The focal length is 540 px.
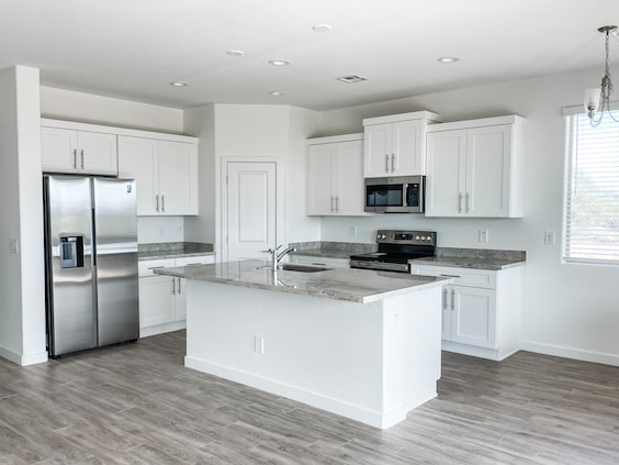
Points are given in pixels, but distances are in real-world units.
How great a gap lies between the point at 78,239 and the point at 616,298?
187 inches

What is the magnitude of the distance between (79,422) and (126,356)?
1572 millimetres

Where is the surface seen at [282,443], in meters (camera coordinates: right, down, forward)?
(-0.15, 1.20, 3.07)

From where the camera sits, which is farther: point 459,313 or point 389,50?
point 459,313

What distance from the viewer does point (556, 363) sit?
4.71 metres

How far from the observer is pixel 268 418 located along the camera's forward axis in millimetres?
3437

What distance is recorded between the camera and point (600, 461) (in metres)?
2.89

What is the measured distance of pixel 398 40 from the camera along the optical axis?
12.6 ft

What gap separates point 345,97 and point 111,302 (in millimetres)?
3180

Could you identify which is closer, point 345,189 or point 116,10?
point 116,10

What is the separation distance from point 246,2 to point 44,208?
2.76 m

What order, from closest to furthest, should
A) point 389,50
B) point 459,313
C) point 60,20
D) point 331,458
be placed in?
1. point 331,458
2. point 60,20
3. point 389,50
4. point 459,313

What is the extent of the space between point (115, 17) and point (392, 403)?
295 centimetres

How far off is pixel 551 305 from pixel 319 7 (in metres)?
3.41

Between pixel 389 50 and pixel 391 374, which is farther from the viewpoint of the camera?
pixel 389 50

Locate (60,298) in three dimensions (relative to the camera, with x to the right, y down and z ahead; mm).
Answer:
(-2230, 591, 4818)

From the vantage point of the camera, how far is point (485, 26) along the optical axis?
3.57 metres

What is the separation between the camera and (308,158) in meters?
6.44

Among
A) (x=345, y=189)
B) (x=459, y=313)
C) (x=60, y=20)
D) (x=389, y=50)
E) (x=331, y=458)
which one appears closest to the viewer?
(x=331, y=458)

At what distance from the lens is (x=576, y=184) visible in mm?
4869

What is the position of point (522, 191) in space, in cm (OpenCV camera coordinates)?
(198, -38, 509)

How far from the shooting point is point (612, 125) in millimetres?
4682

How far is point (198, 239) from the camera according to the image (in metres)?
6.40
